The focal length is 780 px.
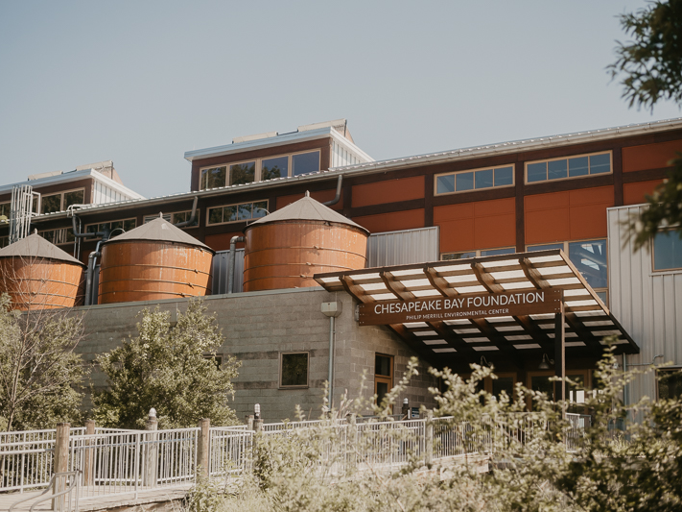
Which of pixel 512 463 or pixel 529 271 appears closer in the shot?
pixel 512 463

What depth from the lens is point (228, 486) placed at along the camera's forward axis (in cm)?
1180

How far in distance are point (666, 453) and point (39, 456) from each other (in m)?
13.3

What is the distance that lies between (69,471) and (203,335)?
26.7 feet

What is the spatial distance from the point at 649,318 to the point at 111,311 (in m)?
16.2

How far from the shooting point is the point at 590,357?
72.2 feet

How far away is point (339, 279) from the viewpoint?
20.1 meters

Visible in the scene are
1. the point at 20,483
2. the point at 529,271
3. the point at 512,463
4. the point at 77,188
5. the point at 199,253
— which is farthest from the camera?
the point at 77,188

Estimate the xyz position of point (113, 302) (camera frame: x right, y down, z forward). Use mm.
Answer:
(-7465, 1512, 25722)

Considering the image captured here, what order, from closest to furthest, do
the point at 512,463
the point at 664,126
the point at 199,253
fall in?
the point at 512,463 < the point at 664,126 < the point at 199,253

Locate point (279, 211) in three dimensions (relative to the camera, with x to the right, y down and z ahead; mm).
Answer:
(-1894, -1362, 24082)

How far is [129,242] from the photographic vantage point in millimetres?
25901

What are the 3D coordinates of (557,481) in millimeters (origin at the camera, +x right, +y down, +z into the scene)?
(1797, 1869, 6432)

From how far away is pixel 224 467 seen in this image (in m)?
12.7

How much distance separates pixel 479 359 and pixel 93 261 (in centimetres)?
1553

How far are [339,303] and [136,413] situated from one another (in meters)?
5.95

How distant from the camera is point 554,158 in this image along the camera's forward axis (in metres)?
23.5

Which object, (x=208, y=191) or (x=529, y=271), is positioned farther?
(x=208, y=191)

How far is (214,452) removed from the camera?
13233 mm

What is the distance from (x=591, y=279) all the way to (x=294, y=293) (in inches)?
333

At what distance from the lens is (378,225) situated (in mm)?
26248

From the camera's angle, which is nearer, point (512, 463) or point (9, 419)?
point (512, 463)

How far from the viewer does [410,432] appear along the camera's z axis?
8145 millimetres
